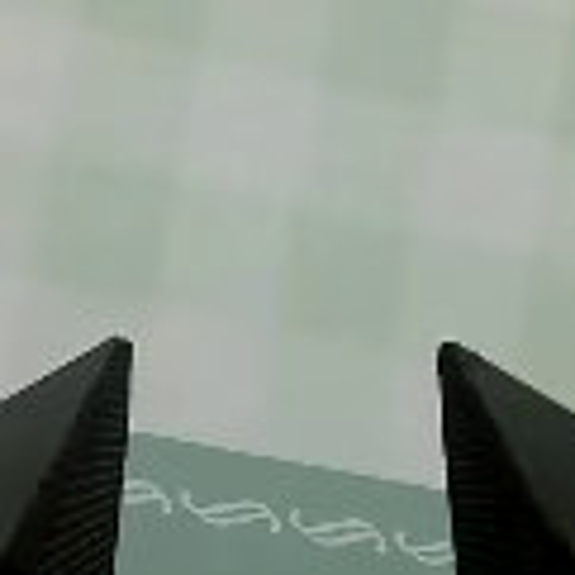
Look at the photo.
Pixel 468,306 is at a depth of 36.3 cm.
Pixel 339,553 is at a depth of 36.3 cm.
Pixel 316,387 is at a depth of 35.8 cm.
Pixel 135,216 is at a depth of 34.6 cm.
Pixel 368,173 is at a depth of 35.5 cm.
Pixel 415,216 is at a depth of 35.8 cm.
